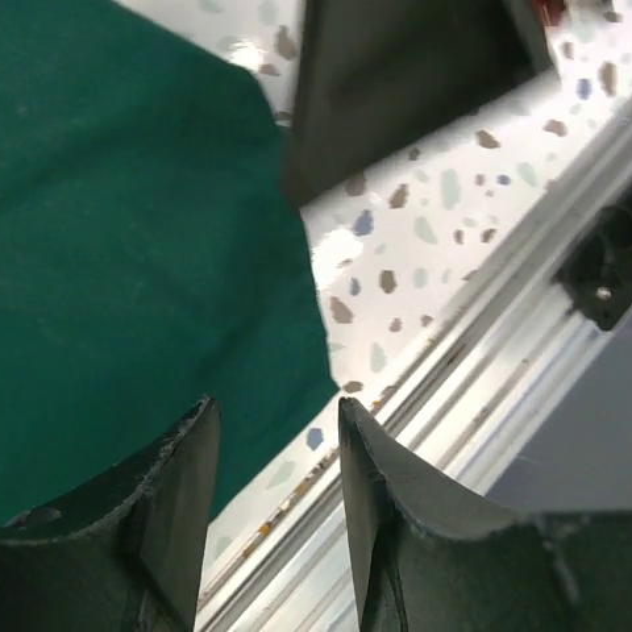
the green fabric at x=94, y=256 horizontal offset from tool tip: 0.088 m to the left.
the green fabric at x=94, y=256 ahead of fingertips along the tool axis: 0.095 m.
